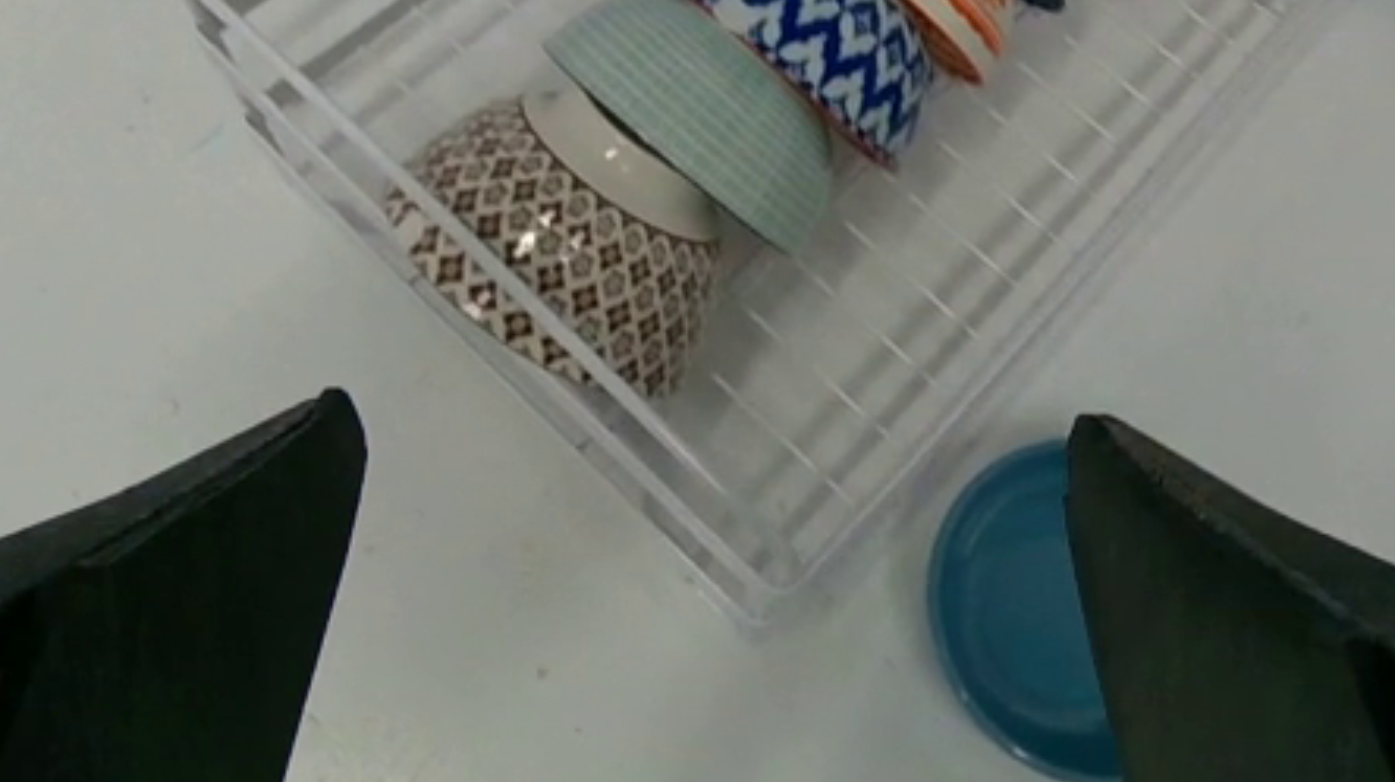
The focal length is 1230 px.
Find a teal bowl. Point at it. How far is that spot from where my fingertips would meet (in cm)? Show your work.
Where the fingertips would meet: pixel (710, 437), depth ≈ 14.9 cm
Teal bowl: pixel (1016, 617), depth ≈ 44.6 cm
Ahead = object depth − fingertip depth = 44.6 − 14.9 = 29.7 cm
Right of the fingertips ≈ 9.9 cm
Down from the fingertips ≈ 10.1 cm
Distance = √(ahead² + right² + down²) = √(29.7² + 9.9² + 10.1²) = 32.9 cm
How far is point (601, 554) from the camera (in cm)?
44.5
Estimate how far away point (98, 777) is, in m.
0.09
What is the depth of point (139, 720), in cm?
9.8
